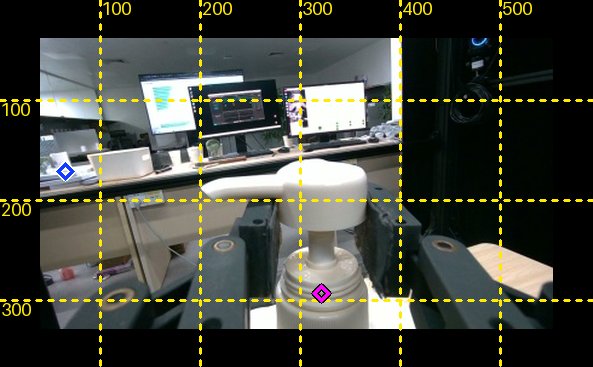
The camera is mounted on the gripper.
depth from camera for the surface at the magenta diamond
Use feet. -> Approximately 0.3ft
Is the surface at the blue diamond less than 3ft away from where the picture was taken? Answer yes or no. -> No
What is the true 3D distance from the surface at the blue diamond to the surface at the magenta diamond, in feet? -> Approximately 6.2ft
